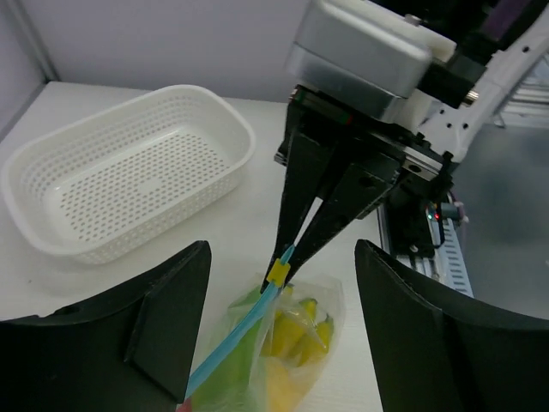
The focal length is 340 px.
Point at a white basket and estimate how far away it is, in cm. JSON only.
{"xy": [96, 188], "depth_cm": 56.8}
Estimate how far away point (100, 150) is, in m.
0.586
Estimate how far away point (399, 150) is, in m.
0.153
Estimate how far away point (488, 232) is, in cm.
57.4
